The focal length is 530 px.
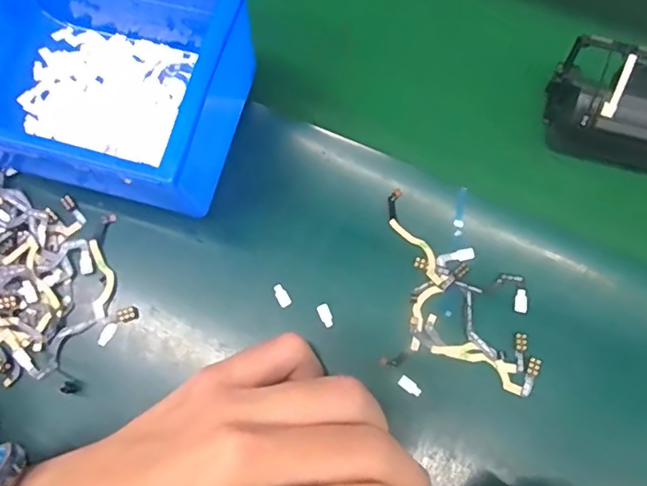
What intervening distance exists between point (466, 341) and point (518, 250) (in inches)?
2.00

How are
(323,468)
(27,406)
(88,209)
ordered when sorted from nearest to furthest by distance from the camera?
(323,468) → (27,406) → (88,209)

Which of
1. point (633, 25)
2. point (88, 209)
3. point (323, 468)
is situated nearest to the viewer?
point (323, 468)

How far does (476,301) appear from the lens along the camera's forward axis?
0.801ft

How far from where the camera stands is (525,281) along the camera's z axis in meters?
0.246

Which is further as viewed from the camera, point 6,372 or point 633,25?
point 633,25

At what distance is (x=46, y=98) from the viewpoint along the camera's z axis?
27.8 cm

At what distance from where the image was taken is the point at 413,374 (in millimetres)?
238

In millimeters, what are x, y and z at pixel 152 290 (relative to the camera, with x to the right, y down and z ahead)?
(-82, 22, 251)

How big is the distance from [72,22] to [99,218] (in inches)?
4.45

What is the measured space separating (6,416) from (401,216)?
8.00 inches

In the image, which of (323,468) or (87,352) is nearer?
(323,468)

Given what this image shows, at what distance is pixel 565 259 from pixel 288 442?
6.21 inches

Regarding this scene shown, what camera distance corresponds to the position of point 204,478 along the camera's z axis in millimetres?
161

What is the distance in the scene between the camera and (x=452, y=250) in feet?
0.824

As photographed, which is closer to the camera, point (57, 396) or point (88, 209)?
point (57, 396)

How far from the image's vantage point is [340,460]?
6.72 inches

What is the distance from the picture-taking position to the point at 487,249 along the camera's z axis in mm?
250

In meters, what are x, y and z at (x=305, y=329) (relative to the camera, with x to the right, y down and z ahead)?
(-0.008, 0.040, 0.244)

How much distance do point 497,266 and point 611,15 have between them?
0.411m

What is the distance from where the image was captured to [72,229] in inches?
10.30

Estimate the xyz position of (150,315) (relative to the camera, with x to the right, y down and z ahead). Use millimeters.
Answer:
(-81, 34, 248)

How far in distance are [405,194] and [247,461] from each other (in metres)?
0.147
